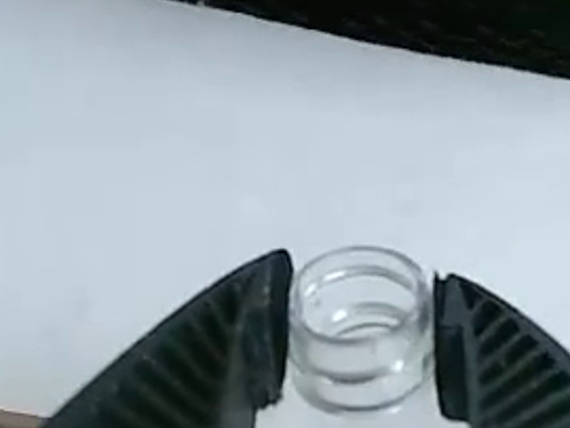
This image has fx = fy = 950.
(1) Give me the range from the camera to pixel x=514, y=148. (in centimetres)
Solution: 41.9 cm
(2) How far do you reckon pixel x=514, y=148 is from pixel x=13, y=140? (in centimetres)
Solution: 21.5 cm
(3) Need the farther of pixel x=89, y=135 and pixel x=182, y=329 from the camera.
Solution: pixel x=89, y=135
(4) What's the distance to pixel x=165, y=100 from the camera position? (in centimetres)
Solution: 44.0 cm
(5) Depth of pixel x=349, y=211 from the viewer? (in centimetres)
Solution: 38.6 cm
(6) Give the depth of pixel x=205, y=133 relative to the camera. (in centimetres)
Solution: 42.3 cm
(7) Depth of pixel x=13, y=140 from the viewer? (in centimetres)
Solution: 41.6 cm
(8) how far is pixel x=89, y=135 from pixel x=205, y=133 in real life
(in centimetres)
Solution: 4.8 cm
